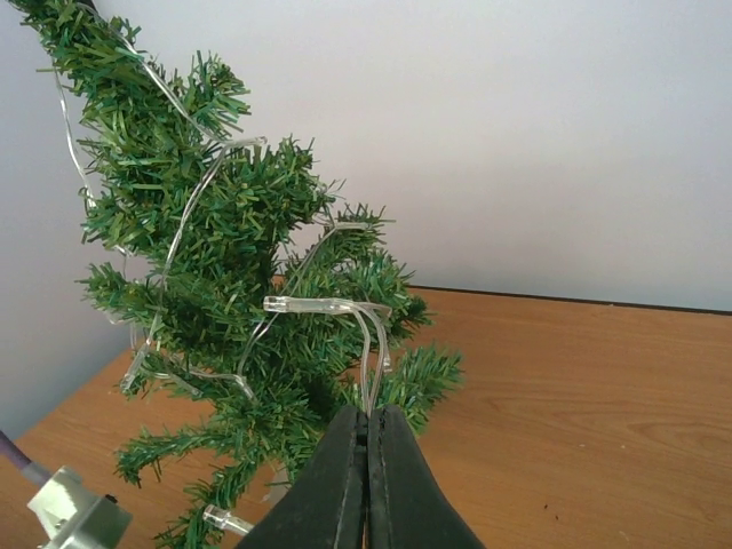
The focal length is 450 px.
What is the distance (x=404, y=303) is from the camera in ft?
0.953

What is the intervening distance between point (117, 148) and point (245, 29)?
0.462 metres

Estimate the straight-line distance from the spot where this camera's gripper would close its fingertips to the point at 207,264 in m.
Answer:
0.176

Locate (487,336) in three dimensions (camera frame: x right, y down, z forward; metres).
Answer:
(0.162, 0.085, 0.592)

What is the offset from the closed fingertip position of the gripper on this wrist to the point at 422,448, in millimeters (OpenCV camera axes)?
(59, 155, 377)

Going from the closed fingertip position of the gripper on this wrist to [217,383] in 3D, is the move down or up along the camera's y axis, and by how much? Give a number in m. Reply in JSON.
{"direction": "down", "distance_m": 0.035}

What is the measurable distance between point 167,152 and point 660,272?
583 mm

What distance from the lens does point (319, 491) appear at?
0.195ft

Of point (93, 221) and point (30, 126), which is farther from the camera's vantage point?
point (30, 126)

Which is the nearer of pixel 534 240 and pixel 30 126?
pixel 534 240

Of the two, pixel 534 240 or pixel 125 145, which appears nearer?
pixel 125 145

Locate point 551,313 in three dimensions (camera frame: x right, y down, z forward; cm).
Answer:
(25.0, 5.6, 60.0)

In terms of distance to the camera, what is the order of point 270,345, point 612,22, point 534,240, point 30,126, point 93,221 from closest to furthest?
point 93,221, point 270,345, point 612,22, point 534,240, point 30,126

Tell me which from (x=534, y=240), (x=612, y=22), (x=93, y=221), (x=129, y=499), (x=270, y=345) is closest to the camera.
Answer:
(x=93, y=221)

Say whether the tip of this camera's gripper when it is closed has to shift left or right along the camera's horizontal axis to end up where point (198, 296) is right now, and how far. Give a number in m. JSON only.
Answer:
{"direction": "left", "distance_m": 0.095}

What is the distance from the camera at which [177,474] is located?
0.517 metres

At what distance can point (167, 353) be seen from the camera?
0.256 m

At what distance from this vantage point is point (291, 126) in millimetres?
679

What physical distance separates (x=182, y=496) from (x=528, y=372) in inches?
16.40

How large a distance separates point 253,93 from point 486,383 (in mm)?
529

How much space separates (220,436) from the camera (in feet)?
1.106

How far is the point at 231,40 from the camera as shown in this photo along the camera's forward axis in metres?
0.638

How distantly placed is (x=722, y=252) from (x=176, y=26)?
0.794 m

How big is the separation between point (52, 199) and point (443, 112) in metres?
0.622

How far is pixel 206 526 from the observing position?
0.911ft

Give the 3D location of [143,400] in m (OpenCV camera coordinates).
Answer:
(-0.321, 0.186, 0.641)

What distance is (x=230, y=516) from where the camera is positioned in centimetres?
29.1
